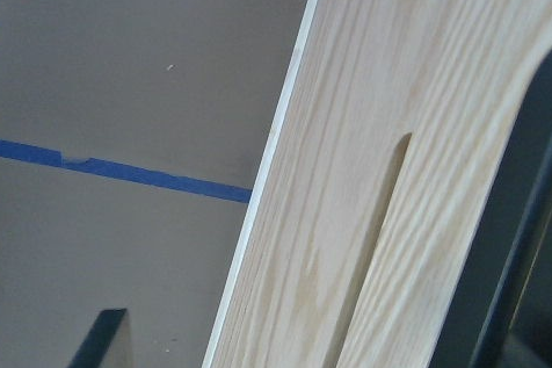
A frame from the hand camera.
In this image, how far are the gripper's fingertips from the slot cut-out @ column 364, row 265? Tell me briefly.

Looks like 0.082m.

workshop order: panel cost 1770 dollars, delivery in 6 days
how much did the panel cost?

1770 dollars

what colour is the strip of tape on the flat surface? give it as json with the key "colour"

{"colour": "blue"}

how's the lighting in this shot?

a bit dim on the left, brighter on the right

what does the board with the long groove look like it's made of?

light-coloured wood

